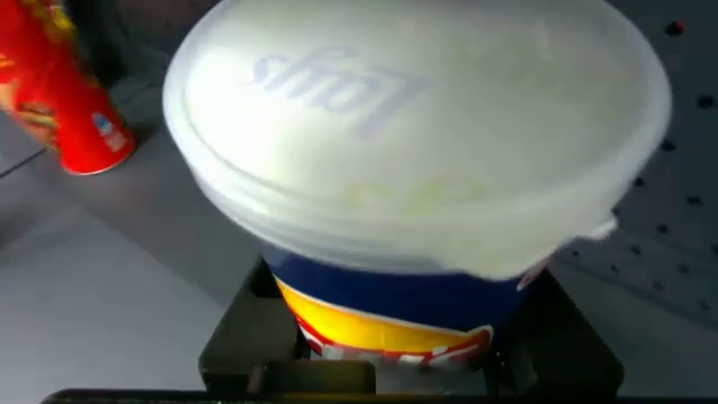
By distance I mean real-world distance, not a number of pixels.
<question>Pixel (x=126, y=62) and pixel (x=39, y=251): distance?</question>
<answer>My estimate is 22.3 cm.</answer>
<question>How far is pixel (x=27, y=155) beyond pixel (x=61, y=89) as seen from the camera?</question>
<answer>Pixel (x=27, y=155) is 7.9 cm farther back.</answer>
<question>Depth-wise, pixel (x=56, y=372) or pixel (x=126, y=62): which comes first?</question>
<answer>Pixel (x=56, y=372) is in front.</answer>
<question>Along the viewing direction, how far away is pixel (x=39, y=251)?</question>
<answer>Pixel (x=39, y=251) sits about 27.5 cm away.</answer>
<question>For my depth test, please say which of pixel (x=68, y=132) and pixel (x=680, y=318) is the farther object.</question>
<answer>That would be pixel (x=68, y=132).</answer>
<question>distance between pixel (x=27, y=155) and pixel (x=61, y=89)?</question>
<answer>Roughly 13.0 cm in a straight line.</answer>
